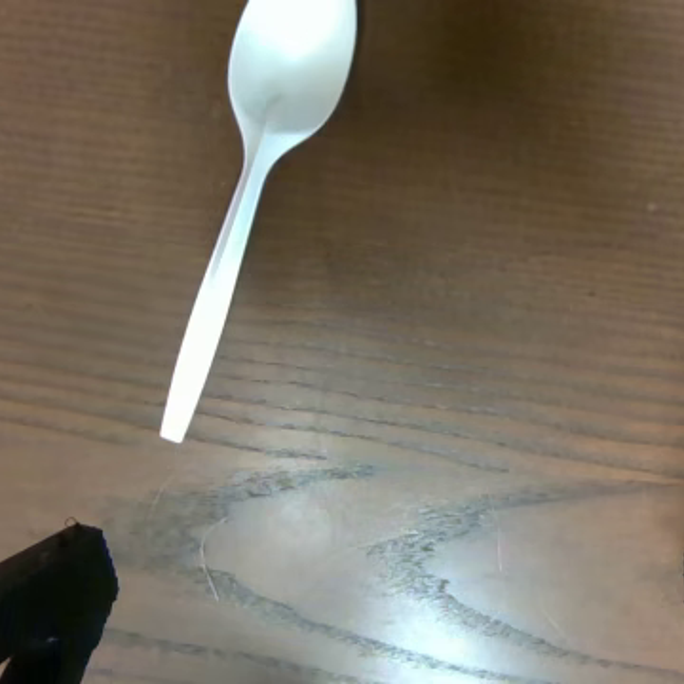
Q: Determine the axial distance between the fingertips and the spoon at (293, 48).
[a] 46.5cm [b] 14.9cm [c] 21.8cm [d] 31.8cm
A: b
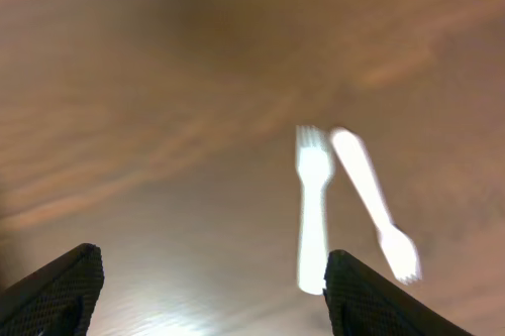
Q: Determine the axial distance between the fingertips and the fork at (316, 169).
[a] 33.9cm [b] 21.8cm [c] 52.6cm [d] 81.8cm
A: b
